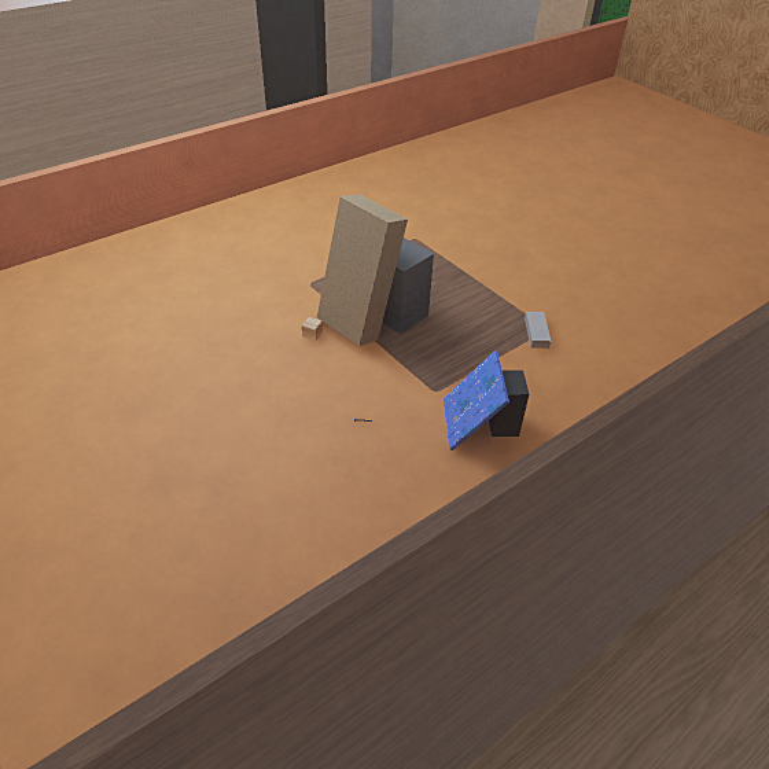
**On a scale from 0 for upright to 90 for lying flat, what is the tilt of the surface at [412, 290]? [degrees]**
0 degrees

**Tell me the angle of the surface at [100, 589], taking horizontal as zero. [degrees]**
0 degrees

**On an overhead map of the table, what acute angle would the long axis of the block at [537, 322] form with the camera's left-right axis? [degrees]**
89 degrees

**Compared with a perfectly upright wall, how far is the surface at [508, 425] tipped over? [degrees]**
0 degrees

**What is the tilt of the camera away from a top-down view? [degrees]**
46 degrees

